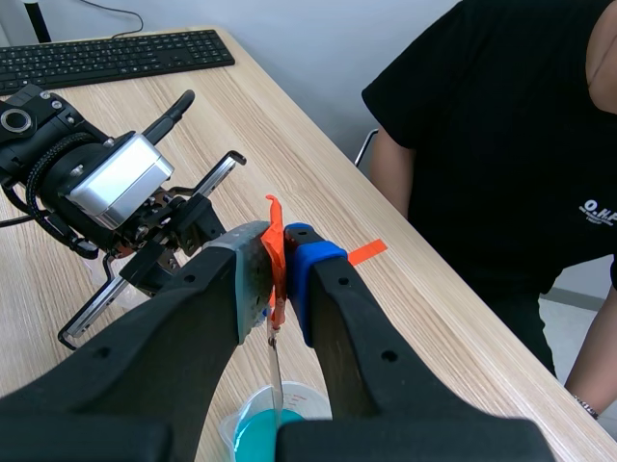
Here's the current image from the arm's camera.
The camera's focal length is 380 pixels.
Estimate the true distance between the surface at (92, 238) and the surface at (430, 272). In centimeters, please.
42.5
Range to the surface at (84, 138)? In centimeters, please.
25.3
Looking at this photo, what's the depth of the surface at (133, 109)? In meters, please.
0.630
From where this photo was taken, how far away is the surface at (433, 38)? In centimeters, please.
54.4
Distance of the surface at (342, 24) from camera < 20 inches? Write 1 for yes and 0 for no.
0
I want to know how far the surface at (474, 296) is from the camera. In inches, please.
20.4
